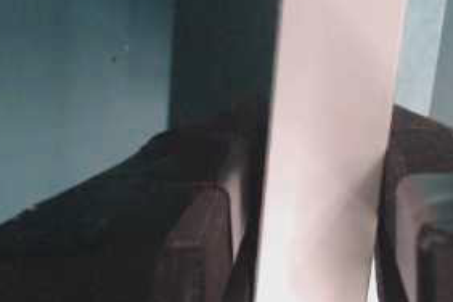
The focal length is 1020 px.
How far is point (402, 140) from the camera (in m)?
0.128
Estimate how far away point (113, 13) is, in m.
0.168
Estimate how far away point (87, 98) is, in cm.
17.2
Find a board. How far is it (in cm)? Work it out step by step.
Location: (342, 47)
Edges: (276, 49), (399, 60)
Span in the image = sqrt((399 - 276)^2 + (60 - 49)^2) = 123 px
Real span: about 1.5 cm
Depth = focal length * real span / span in the image = 1020 * 1.5 / 123 = 12.4 cm
